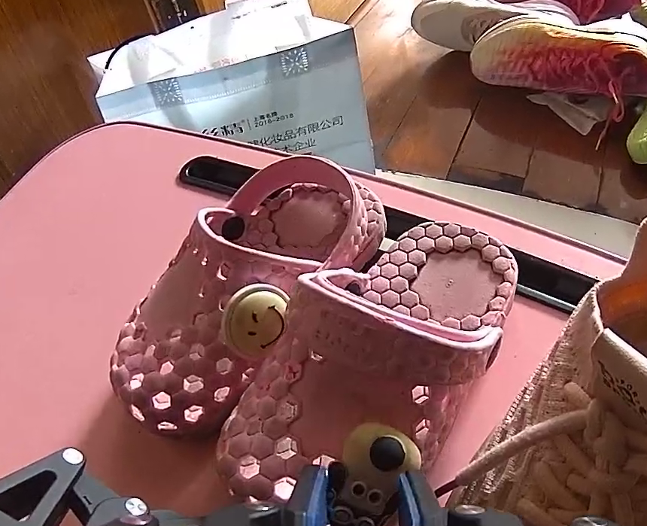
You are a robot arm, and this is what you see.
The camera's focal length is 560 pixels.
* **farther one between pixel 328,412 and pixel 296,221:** Pixel 296,221
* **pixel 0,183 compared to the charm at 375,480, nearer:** The charm at 375,480
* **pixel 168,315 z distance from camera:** 21.8 cm
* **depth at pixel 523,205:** 62.1 cm
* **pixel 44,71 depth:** 49.2 cm
